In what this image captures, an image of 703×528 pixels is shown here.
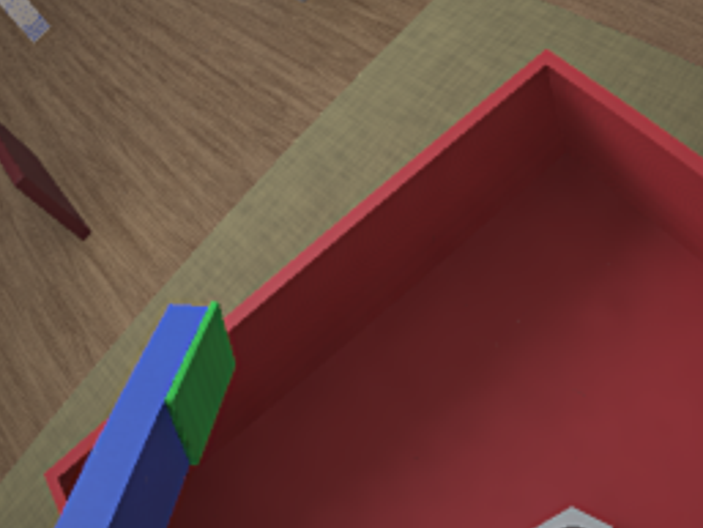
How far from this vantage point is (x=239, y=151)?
5.159ft

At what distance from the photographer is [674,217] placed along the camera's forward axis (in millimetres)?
285

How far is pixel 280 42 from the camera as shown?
1.692m

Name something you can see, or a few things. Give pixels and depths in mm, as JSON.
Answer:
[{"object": "bin", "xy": [512, 406], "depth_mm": 301}]

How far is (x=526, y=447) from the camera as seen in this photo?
0.291 metres

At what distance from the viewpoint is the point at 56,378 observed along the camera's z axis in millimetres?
1489

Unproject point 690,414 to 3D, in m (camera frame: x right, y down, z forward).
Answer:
(0.139, 0.068, 0.268)

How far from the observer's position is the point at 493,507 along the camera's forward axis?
0.935ft

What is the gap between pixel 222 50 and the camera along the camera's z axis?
176.2 centimetres

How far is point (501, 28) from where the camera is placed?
0.399 metres
